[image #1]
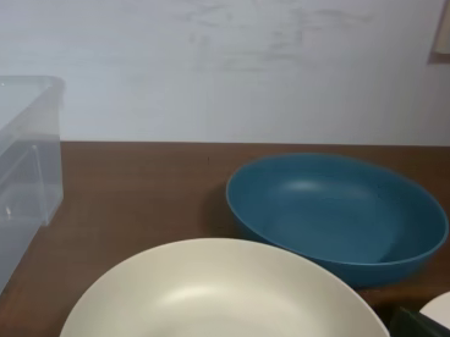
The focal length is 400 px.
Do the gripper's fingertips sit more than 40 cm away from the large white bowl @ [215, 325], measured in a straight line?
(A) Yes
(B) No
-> B
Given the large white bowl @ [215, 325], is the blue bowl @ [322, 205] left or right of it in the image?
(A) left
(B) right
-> B
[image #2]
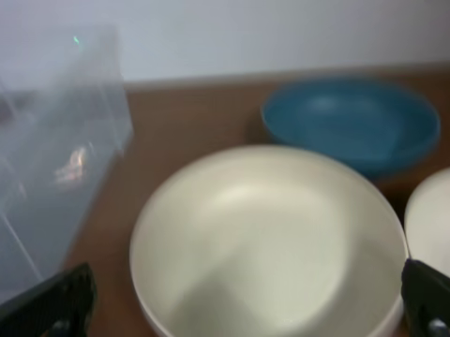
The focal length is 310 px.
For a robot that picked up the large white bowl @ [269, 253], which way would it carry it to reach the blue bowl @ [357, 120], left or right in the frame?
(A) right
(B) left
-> A
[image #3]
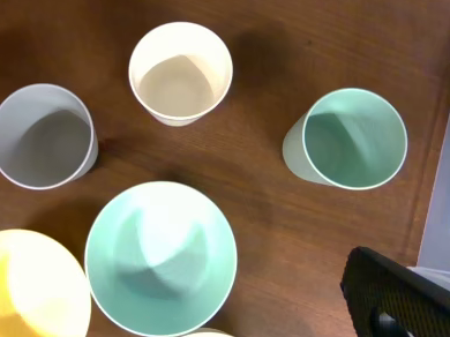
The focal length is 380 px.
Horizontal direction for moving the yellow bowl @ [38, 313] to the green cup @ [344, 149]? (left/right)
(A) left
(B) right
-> B
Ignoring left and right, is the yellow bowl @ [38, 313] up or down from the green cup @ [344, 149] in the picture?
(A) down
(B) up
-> A
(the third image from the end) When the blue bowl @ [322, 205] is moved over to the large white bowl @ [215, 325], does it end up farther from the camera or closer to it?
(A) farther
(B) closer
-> B
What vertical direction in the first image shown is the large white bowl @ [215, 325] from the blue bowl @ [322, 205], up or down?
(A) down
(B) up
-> A
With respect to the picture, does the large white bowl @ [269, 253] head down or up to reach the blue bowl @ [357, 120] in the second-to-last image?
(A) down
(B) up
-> B
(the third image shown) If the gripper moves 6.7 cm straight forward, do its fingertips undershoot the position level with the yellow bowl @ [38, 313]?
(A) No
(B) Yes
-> B
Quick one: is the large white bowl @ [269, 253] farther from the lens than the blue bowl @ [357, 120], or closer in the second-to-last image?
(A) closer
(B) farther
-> A
